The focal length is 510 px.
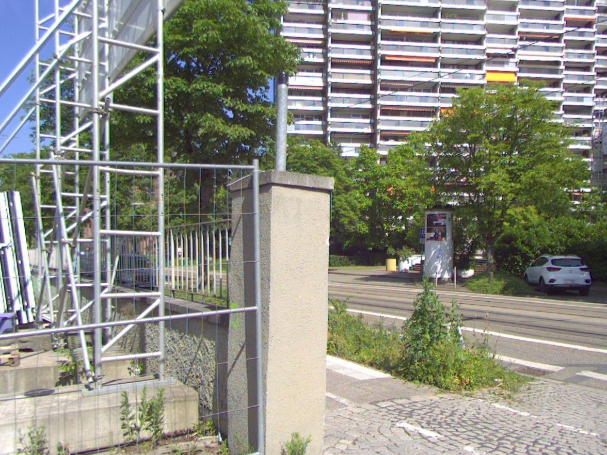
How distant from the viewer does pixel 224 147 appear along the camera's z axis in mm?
14620

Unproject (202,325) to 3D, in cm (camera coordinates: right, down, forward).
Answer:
(-84, 78, 419)

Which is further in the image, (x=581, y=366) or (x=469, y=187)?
(x=469, y=187)

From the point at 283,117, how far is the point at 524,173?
2273cm

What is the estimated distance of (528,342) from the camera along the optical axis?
9276 mm

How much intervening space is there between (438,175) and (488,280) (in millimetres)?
6887

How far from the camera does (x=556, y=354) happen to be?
8.33m

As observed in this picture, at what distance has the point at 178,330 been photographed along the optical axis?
464 centimetres

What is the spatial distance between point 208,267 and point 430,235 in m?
24.9

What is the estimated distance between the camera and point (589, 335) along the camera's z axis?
9.90 meters

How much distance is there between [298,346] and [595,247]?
23332 millimetres

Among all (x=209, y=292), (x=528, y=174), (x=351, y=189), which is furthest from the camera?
(x=351, y=189)

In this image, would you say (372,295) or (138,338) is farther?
(372,295)

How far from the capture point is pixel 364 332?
8613 millimetres

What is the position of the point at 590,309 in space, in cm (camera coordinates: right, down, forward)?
(791, 219, 1402)

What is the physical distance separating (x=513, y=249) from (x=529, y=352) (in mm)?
24314

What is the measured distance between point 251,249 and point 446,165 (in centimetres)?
2639

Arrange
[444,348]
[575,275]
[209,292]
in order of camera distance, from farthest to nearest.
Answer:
[575,275] > [444,348] > [209,292]

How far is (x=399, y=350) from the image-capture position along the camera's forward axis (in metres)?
7.24

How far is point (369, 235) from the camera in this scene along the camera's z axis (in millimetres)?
51634

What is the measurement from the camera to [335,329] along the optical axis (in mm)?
9232

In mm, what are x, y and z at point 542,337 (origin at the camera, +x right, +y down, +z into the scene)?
(4647, 2056, 9816)

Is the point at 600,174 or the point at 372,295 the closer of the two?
the point at 372,295
